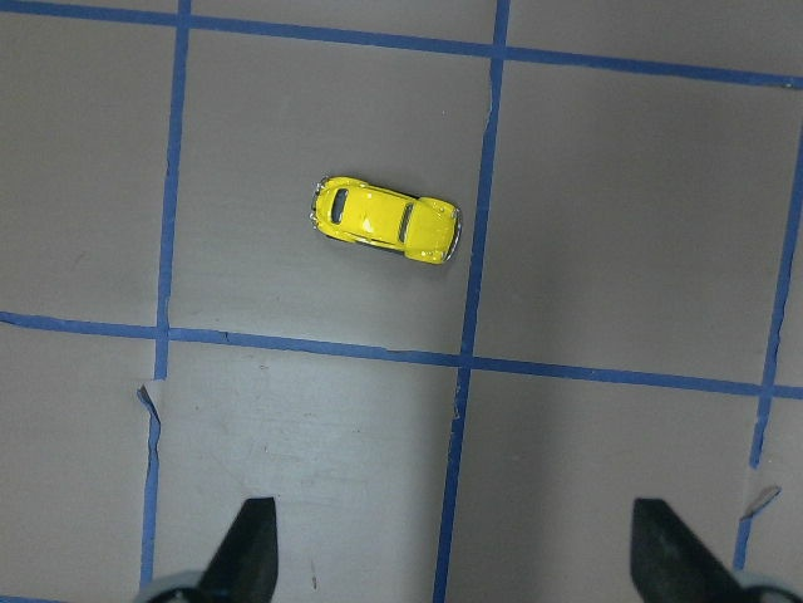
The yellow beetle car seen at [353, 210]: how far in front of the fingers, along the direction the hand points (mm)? 277 millimetres
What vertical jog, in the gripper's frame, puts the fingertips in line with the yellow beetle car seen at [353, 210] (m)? 0.097 metres up
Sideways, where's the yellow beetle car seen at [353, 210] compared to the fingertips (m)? 0.051 metres left
